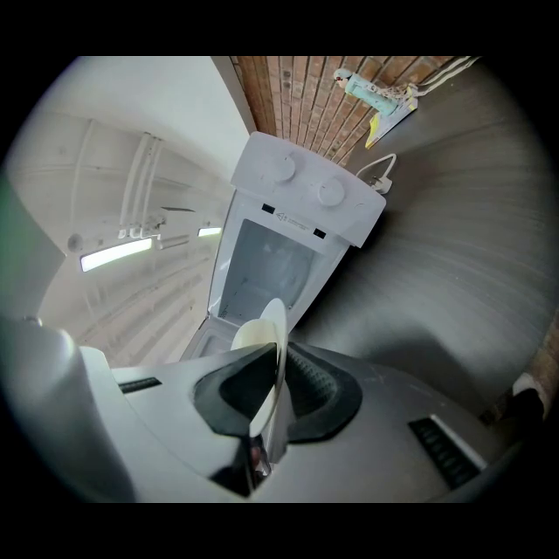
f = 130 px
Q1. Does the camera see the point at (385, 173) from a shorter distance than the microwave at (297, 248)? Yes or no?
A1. Yes

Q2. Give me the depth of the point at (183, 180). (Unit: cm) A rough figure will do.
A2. 187

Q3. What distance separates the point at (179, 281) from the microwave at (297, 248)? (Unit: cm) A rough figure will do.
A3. 462

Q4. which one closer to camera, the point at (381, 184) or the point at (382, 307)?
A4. point at (382, 307)

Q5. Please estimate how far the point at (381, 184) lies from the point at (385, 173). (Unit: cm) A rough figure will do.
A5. 4

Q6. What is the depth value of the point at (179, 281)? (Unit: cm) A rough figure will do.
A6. 366

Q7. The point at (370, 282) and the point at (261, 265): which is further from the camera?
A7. point at (261, 265)

